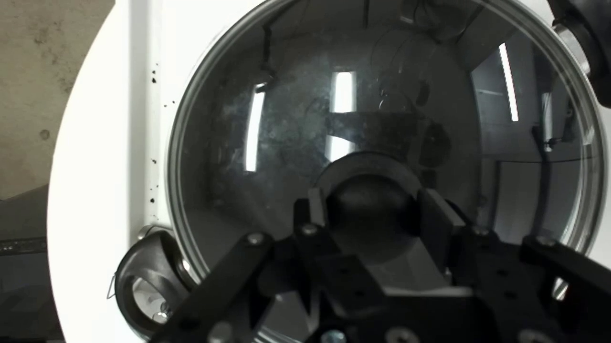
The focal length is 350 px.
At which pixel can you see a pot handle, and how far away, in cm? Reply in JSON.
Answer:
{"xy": [148, 286], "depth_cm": 27.7}

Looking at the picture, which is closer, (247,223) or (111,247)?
(247,223)

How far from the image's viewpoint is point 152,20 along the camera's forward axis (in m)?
0.32

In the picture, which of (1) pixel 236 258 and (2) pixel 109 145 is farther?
(2) pixel 109 145

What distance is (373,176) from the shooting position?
6.61 inches

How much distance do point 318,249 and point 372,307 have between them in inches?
1.36

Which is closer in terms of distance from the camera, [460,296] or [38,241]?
[460,296]

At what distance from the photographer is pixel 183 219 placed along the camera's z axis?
0.745 feet

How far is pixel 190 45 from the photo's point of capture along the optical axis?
12.93 inches

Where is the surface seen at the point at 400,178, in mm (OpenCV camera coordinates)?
(47, 3, 170)

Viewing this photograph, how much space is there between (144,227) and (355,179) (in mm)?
295

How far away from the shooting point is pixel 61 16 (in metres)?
1.11

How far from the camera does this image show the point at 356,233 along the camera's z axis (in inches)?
6.40

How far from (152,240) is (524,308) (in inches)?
10.16

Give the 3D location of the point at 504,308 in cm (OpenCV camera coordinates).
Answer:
(4.7, 3.2, 8.2)

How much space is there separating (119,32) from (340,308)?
34.5 cm

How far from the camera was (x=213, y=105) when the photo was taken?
0.23 metres

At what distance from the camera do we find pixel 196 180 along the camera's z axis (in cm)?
23.0
